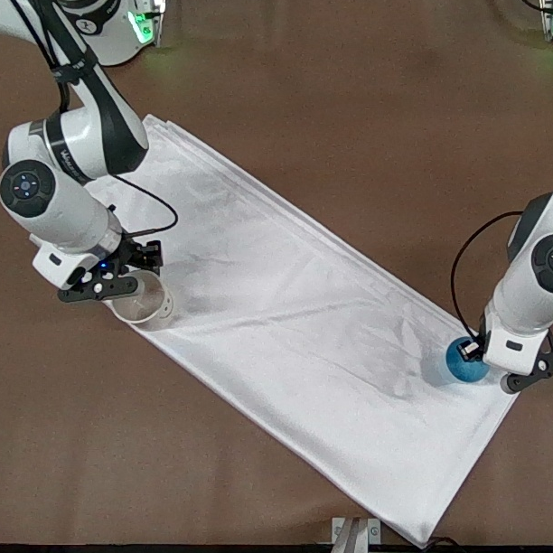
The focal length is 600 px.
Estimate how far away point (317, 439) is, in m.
1.000
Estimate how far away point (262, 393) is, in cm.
102.8
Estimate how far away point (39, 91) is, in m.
1.252
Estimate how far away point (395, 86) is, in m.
1.230
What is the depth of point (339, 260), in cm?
110.5
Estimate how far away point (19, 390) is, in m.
1.046
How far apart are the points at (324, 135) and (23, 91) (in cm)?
64.5
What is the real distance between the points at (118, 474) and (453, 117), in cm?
90.7
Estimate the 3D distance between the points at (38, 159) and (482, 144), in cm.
80.5
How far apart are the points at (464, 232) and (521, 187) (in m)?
0.150
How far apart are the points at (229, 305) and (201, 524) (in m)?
0.363
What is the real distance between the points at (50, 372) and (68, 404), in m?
0.069
